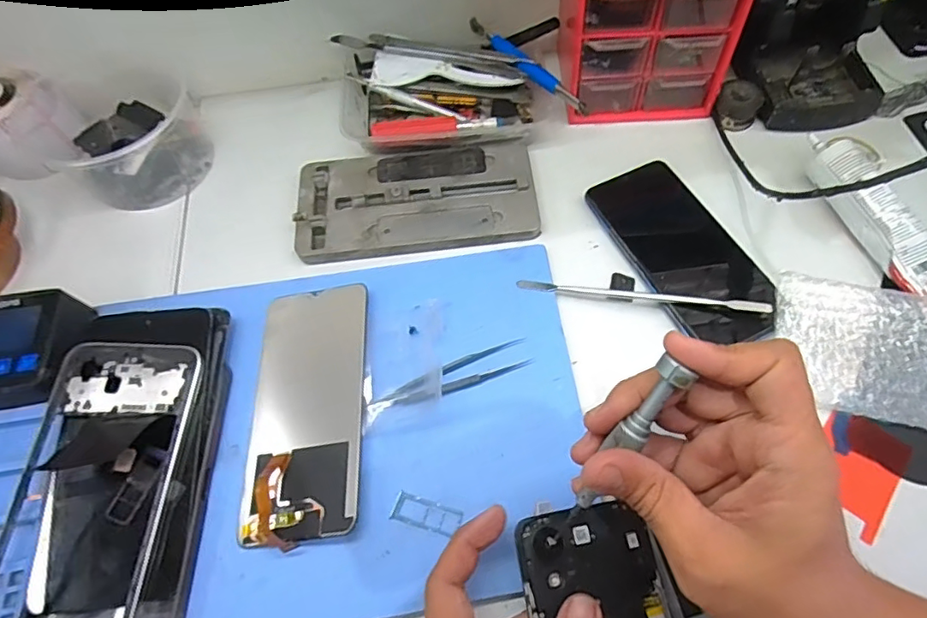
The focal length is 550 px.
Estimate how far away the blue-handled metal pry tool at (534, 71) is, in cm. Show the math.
Opposite edges: (469, 20), (585, 112)
Real size parallel to the image plane ≈ 12.0 cm
Size in pixels = sqrt((585 - 469)^2 + (112 - 20)^2) = 148 px
Distance = focal length * real size / size in pixels = 550 * 12.0 / 148 = 44.6 cm
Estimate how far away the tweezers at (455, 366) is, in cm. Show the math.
Opposite edges: (372, 405), (505, 342)
Real size parallel to the image plane ≈ 9.2 cm
Size in pixels = sqrt((505 - 372)^2 + (405 - 342)^2) = 147 px
Distance = focal length * real size / size in pixels = 550 * 9.2 / 147 = 34.4 cm
